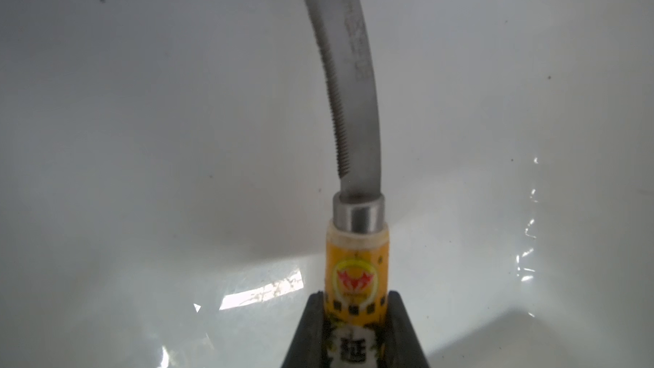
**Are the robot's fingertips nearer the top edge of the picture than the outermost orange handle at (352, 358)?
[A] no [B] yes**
[B]

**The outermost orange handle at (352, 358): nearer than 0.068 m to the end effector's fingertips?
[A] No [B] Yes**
[B]

